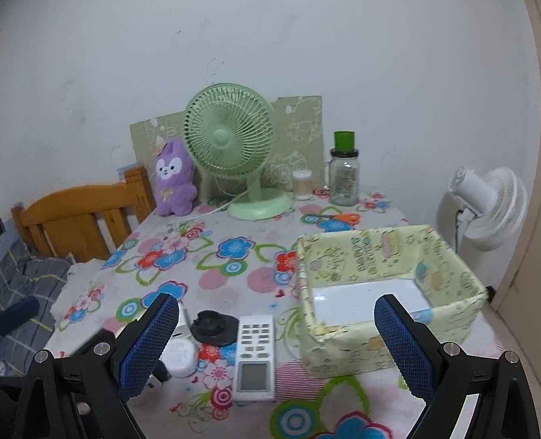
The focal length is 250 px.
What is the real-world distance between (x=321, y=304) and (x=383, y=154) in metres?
0.554

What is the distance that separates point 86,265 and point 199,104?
57.2 centimetres

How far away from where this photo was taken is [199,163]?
543 millimetres

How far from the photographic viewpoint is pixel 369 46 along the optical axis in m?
0.534

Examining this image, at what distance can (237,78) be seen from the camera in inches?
23.66

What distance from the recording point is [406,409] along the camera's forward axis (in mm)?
166

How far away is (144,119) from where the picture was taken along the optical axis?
649mm

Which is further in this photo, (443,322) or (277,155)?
(277,155)

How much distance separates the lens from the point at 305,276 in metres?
0.242

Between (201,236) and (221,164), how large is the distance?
0.545 ft

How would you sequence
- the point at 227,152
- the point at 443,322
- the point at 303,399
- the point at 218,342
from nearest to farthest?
the point at 443,322 < the point at 303,399 < the point at 218,342 < the point at 227,152

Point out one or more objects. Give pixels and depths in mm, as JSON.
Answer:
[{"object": "green lid", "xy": [344, 141], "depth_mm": 544}, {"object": "white remote", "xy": [256, 353], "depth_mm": 247}, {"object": "green desk fan", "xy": [234, 153], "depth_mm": 488}, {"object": "white fan", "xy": [486, 205], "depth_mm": 528}, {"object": "small container", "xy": [303, 185], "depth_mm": 656}, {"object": "purple plush toy", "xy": [174, 179], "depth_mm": 634}]

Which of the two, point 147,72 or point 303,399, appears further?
point 147,72

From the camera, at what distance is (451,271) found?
0.232 metres

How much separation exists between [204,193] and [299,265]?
56.5 centimetres

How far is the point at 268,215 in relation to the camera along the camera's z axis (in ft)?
1.948

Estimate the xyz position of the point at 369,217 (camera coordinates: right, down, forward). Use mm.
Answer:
(228, -5, 539)

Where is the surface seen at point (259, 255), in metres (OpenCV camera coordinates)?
(-0.021, 0.067, 0.456)
